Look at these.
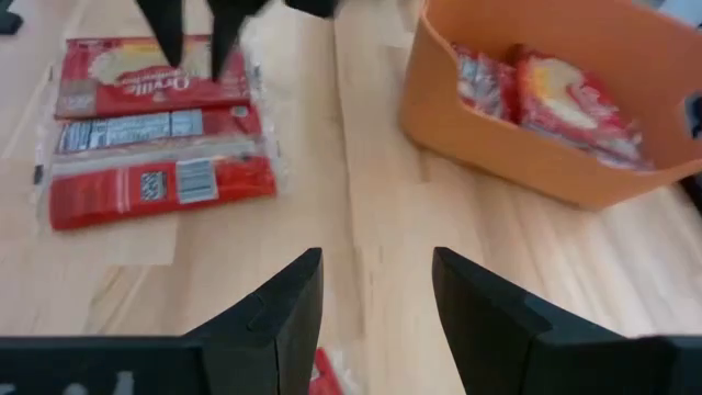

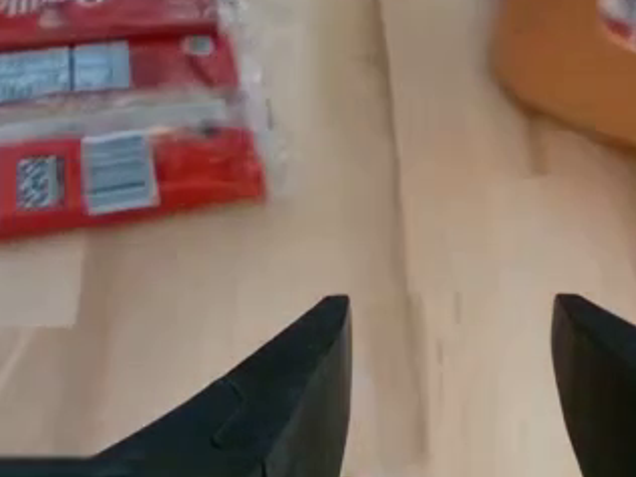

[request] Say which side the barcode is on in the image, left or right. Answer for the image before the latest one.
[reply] left
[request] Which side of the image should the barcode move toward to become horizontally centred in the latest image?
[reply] right
